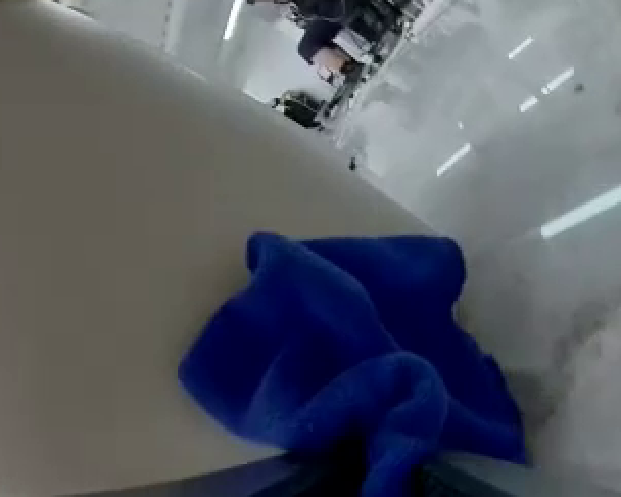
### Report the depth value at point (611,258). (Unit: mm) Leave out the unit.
91

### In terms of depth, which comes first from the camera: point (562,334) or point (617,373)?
point (617,373)

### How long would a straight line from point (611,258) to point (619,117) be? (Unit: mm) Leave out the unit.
90

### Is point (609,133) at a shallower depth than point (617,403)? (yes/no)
no

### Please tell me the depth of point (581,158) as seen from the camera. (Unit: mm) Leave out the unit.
130

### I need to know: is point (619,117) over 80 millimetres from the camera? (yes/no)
yes

